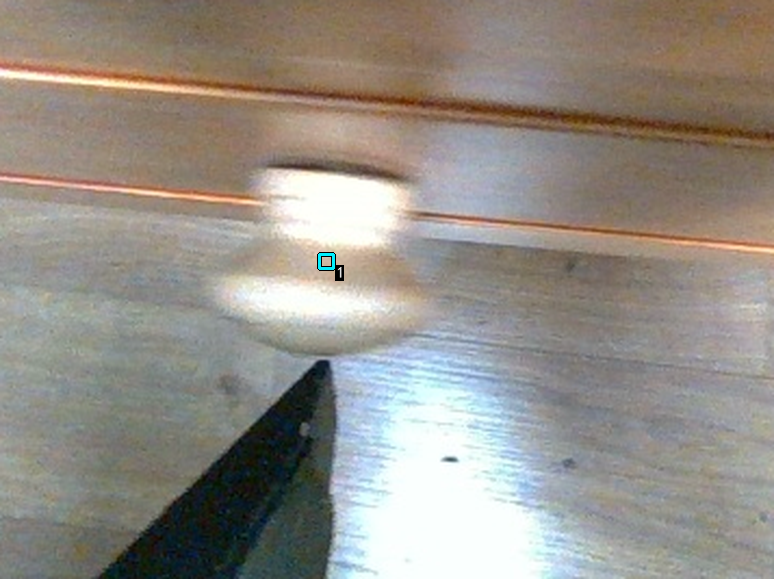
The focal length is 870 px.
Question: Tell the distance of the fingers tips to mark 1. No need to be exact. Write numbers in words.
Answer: three centimetres

